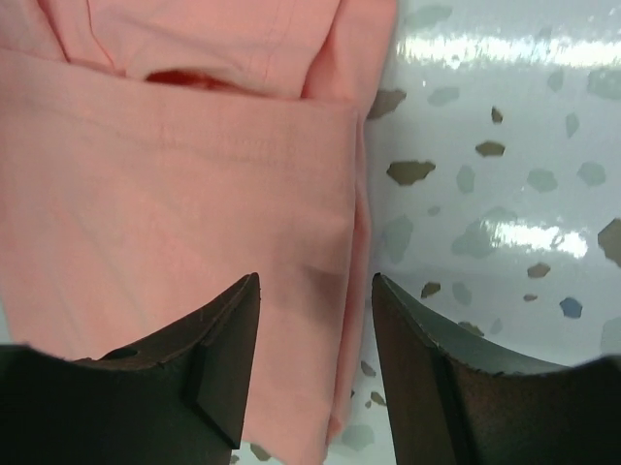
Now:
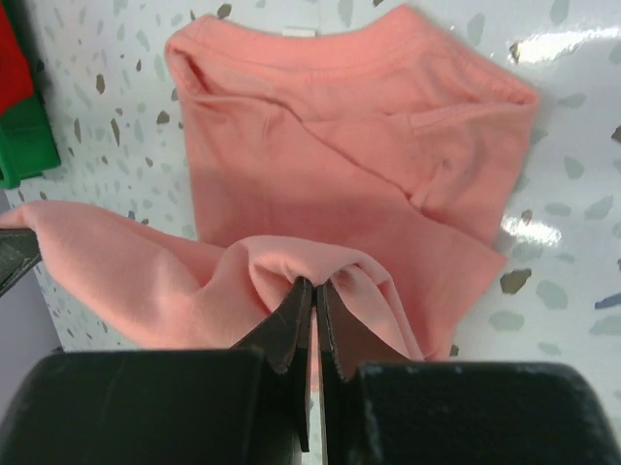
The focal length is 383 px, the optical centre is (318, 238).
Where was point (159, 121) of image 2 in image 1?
out of view
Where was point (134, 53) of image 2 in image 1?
out of view
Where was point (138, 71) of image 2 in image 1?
out of view
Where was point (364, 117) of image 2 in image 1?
out of view
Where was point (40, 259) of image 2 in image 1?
out of view
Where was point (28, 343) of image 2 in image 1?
out of view
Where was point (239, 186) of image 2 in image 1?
out of view
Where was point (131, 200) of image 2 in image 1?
out of view
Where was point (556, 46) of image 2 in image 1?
out of view
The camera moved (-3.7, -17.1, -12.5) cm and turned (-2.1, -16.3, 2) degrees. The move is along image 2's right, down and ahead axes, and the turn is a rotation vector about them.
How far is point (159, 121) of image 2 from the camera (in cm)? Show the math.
In image 1: out of view, so can't triangulate
Depth ≈ 33.5 cm
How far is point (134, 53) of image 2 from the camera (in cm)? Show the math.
In image 1: out of view, so can't triangulate
Depth ≈ 32.2 cm
